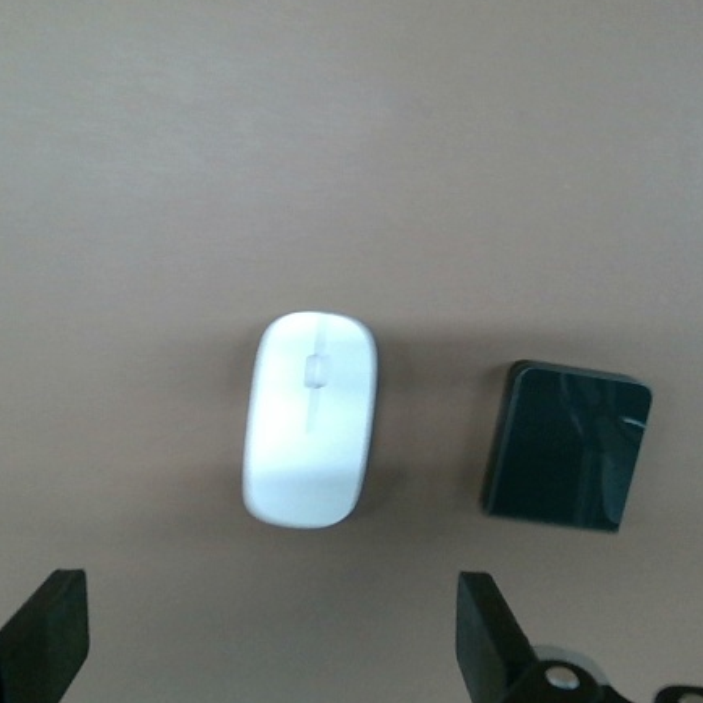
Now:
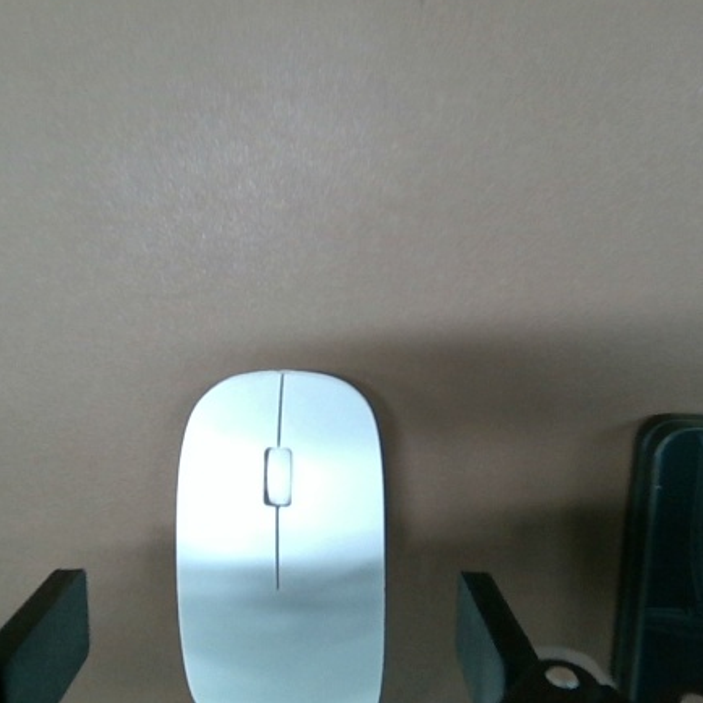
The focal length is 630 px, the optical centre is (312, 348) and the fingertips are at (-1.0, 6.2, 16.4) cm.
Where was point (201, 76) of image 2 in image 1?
[273, 112]
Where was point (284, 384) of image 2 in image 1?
[322, 321]
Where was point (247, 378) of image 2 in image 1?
[300, 314]
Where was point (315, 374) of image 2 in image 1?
[340, 318]
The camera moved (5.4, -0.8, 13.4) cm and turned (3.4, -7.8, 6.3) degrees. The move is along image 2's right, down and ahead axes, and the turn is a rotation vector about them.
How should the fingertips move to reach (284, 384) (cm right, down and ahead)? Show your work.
In image 1: (322, 321)
Lens distortion: small
Corrected for the turn = (322, 321) rotated by (-3.4, 7.8, -6.3) degrees = (407, 353)
Shift in x = 407 - 284 = 123 px
Pixels from centre = 407 - 312 = 95 px
Depth = (focal length · move right - pixels from centre · move ahead) / shift = (630 · 5.4 - 95 · 13.4) / 123 = (3402 - 1273) / 123 = 2129 / 123 = 17.3 cm
Right of the camera = (x - centre x) · depth / focal length = (284 - 312) · 17.3 / 630 = -0.8 cm
Down from the camera = (y - centre y) · depth / focal length = (384 - 348) · 17.3 / 630 = 1.0 cm
From the fingertips = (right, down, depth) - fingertips = (-0.8, 1.0, 17.3) - (-1.0, 6.2, 16.4) = (0.2, -5.2, 0.9) cm
Would closing now pinch that exact spot? no
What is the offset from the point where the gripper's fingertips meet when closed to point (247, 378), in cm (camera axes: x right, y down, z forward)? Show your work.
In image 1: (300, 314)
Lens distortion: small
Corrected for the turn = (300, 314) rotated by (-3.4, 7.8, -6.3) degrees = (384, 348)
Shift in x = 384 - 247 = 137 px
Pixels from centre = 384 - 312 = 72 px
Depth = (focal length · move right - pixels from centre · move ahead) / shift = (630 · 5.4 - 72 · 13.4) / 137 = (3402 - 964.8) / 137 = 2437.2 / 137 = 17.8 cm
Right of the camera = (x - centre x) · depth / focal length = (247 - 312) · 17.8 / 630 = -1.8 cm
Down from the camera = (y - centre y) · depth / focal length = (378 - 348) · 17.8 / 630 = 0.8 cm
From the fingertips = (right, down, depth) - fingertips = (-1.8, 0.8, 17.8) - (-1.0, 6.2, 16.4) = (-0.8, -5.4, 1.4) cm
Would closing now pinch that exact spot? no
